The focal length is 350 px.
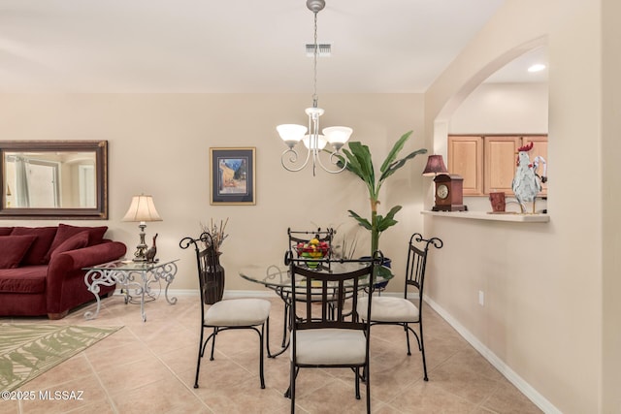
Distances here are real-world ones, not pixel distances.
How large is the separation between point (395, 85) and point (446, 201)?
163 cm

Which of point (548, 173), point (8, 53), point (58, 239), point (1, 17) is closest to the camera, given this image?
point (548, 173)

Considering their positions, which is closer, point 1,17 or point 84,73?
point 1,17

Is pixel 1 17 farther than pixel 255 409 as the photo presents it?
Yes

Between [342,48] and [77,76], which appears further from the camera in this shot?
[77,76]

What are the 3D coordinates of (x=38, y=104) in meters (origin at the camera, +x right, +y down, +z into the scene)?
(-3.57, -1.35, 4.54)

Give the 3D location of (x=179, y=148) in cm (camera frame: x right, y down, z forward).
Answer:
(-171, -76, 452)

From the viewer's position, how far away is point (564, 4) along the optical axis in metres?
1.88

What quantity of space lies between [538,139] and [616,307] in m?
3.35

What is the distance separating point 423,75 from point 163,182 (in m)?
3.46

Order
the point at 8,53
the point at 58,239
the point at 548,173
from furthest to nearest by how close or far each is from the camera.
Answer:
the point at 58,239, the point at 8,53, the point at 548,173

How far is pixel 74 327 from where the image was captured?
337 cm

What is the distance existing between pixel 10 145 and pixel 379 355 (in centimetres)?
519

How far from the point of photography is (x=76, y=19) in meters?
2.74

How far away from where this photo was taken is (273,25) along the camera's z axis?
2820 mm

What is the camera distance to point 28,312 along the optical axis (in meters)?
3.51

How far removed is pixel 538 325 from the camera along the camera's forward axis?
2105 millimetres

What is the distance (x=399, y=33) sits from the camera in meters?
2.93

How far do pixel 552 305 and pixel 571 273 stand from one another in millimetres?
260

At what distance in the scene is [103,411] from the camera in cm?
203

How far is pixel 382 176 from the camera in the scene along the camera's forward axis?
4.09 meters

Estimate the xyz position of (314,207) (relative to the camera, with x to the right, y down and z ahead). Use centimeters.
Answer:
(6, 0, 448)

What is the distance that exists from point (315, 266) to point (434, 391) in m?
1.11
